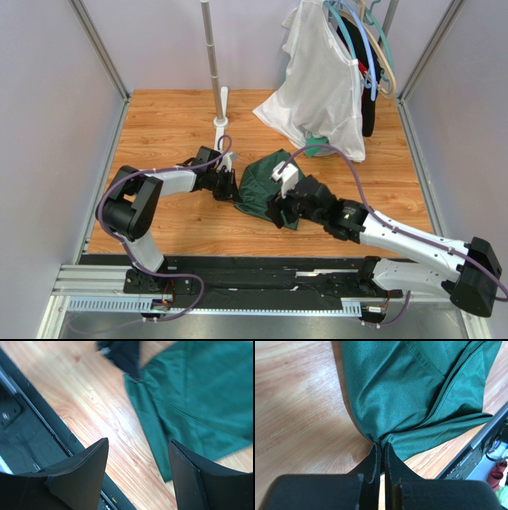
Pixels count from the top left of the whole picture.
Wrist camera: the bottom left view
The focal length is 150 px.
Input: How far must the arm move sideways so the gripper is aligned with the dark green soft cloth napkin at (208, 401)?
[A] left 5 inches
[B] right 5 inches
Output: B
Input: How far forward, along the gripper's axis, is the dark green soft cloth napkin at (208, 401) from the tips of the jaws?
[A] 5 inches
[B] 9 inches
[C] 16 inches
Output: A
